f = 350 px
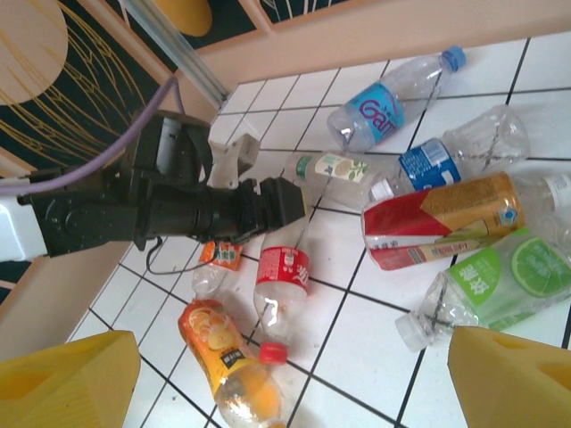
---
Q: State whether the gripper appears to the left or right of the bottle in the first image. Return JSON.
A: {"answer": "left"}
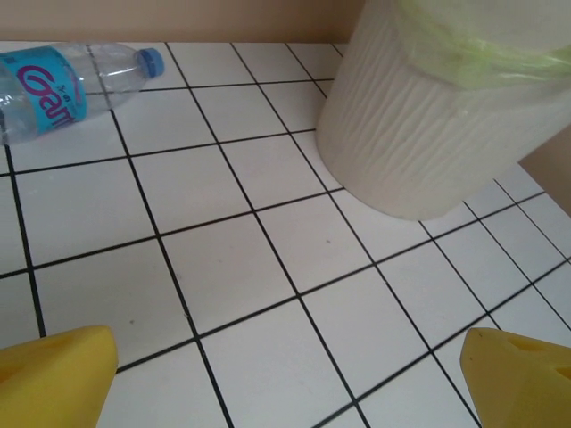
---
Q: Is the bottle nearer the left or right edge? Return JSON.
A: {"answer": "left"}
